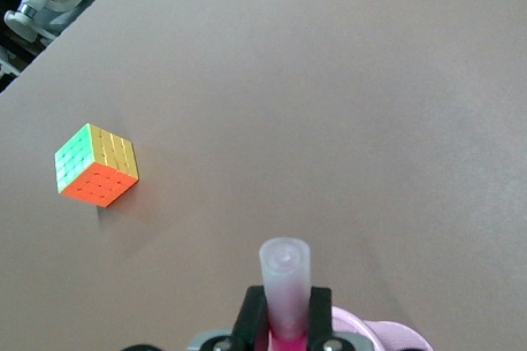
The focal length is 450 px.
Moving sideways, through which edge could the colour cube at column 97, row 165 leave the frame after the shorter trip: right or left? left
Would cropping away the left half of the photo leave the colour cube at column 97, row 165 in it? no
